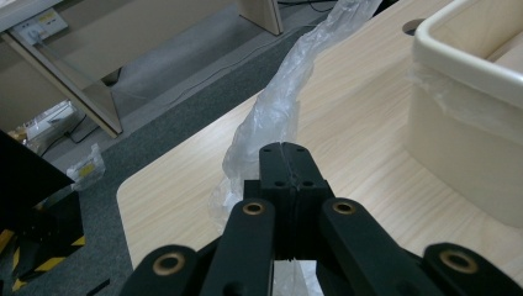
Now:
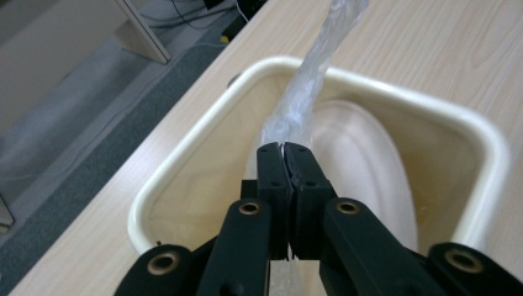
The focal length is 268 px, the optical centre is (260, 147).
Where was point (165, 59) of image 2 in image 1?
[278, 32]
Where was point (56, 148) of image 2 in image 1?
[165, 84]
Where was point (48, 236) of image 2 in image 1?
[145, 150]
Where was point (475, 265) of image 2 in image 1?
on the gripper
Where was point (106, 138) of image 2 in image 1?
[209, 86]
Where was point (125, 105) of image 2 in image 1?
[231, 63]
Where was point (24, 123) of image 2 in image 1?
[144, 59]
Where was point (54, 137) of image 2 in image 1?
[166, 75]
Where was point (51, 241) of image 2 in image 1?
[146, 155]
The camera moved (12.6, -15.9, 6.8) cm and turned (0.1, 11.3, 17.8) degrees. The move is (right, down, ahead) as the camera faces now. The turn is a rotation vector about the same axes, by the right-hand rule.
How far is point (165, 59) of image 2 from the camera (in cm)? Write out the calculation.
Same point in image 1: (278, 32)
Lens distortion: small
Corrected for the turn = (278, 32) rotated by (-0.1, -11.3, -17.8) degrees = (189, 39)
Disparity in x = 189 - 165 = 24 px
Pixels from centre = 189 - 260 = -71 px
Depth = (focal length · move right - pixels from centre · move ahead) / disparity = (268 · 12.6 - (-71) · 6.8) / 24 = (3376.8 - (-482.8)) / 24 = 3859.6 / 24 = 160.8 cm
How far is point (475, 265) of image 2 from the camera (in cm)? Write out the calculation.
Same point in image 1: it moves with the camera, so can't triangulate
Depth ≈ 5.5 cm
